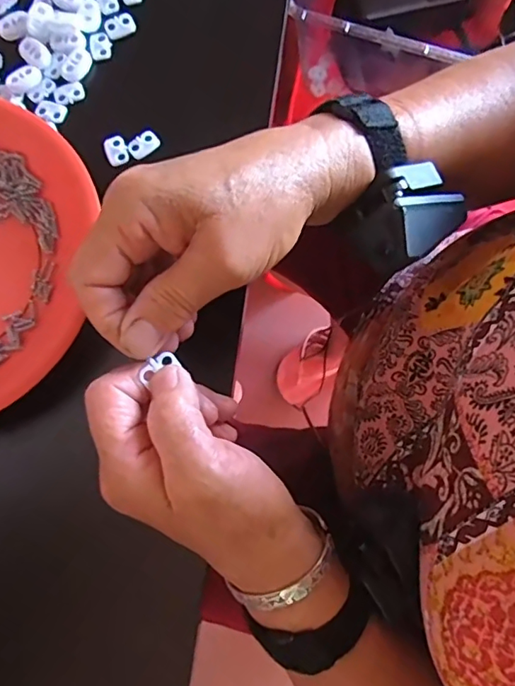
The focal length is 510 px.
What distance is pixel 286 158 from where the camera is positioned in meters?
0.220

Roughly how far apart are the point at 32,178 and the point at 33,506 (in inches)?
15.07

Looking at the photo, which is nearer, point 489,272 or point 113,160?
point 489,272

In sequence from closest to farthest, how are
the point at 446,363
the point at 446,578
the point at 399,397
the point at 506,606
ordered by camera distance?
the point at 506,606
the point at 446,578
the point at 446,363
the point at 399,397

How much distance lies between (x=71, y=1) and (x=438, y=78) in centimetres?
23.9

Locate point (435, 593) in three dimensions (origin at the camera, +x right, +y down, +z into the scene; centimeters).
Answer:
(7.8, 10.9, 22.4)

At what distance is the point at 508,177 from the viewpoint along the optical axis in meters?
0.315

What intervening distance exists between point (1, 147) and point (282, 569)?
28.3cm

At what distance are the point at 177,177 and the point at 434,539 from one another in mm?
195

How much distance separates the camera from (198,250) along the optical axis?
0.683ft

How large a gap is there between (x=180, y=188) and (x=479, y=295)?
14.7 cm

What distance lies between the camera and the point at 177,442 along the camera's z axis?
200 millimetres

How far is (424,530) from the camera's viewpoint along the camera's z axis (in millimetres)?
247

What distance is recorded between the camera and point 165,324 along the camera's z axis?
8.67 inches

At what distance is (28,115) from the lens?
0.292 metres

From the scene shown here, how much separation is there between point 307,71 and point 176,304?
50.5 cm

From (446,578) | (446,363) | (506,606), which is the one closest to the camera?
(506,606)

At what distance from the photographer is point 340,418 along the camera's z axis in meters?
0.389

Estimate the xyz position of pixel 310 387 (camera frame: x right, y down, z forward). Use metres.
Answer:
(0.105, 0.088, 1.007)

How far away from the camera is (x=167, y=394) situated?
0.706 feet

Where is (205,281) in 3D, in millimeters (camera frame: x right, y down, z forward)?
(-22, -25, 213)

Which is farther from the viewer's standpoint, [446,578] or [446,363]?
[446,363]

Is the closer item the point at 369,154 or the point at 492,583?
the point at 492,583
